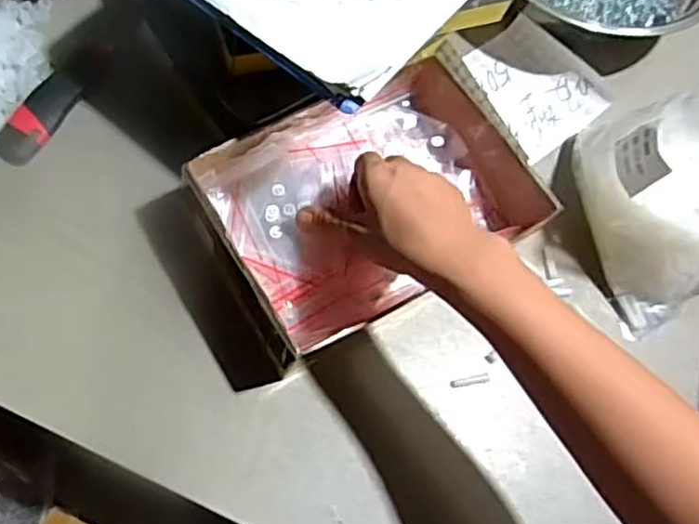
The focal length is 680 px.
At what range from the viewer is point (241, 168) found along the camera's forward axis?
56.5 centimetres

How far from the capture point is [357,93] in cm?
44.9

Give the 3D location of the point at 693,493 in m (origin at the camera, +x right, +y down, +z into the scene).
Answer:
(0.168, 0.115, 0.388)

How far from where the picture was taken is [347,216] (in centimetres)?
50.2

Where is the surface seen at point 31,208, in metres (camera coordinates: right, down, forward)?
(-0.273, -0.046, 0.537)

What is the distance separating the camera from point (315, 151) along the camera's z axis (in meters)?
0.578

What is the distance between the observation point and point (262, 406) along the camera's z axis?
0.526 m

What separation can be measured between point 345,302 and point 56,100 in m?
0.310

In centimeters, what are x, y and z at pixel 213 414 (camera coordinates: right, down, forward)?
(-10.8, 11.8, 51.9)

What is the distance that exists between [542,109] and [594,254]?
0.151m

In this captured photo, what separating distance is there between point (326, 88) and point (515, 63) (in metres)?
0.304

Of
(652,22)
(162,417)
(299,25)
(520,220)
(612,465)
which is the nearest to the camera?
(612,465)

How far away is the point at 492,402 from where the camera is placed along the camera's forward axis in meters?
0.574

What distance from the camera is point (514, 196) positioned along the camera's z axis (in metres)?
0.594

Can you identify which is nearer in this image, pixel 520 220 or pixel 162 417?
pixel 162 417

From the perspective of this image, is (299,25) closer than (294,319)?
Yes

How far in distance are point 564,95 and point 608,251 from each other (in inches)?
6.68

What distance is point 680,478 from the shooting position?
39.2 centimetres

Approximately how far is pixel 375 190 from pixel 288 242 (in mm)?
99

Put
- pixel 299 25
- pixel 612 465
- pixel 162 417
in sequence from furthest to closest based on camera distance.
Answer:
1. pixel 162 417
2. pixel 299 25
3. pixel 612 465

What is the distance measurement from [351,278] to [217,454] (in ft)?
0.559

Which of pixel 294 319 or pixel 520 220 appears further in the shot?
pixel 520 220

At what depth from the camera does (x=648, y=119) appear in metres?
0.598
